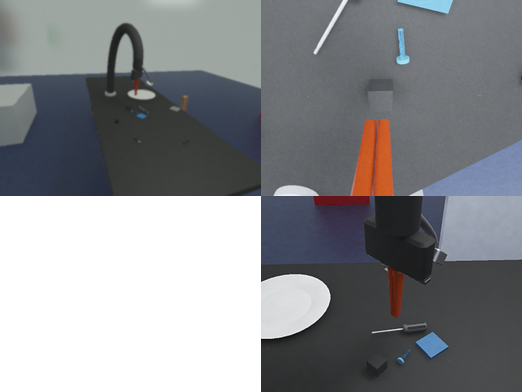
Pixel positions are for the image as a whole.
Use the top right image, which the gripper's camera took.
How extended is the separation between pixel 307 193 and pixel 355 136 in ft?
0.616

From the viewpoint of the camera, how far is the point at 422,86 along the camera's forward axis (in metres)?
0.240

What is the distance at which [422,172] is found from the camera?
35.4cm

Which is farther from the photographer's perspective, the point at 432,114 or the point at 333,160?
the point at 333,160

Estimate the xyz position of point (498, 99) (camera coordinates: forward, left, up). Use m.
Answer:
(0.256, -0.147, -0.002)

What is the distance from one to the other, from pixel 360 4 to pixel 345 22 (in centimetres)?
2.3

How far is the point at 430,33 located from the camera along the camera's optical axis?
201 mm

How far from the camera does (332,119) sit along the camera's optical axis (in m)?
0.270

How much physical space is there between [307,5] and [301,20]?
17 millimetres

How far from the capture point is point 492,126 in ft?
0.937

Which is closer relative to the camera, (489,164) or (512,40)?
(512,40)

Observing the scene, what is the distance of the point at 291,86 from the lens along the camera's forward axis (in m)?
0.236

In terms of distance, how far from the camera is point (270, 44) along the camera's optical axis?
204 millimetres

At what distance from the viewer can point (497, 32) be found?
20.1 centimetres

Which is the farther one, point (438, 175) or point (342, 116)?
point (438, 175)

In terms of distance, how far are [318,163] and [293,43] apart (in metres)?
0.218

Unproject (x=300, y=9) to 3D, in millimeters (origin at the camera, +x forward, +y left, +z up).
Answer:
(185, 91, 87)

